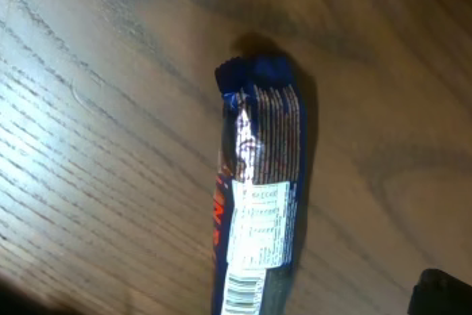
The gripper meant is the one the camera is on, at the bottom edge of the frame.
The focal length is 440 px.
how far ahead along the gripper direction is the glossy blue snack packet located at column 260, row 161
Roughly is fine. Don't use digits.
Three inches.
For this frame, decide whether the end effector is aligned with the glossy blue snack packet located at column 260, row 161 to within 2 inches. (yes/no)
Yes.
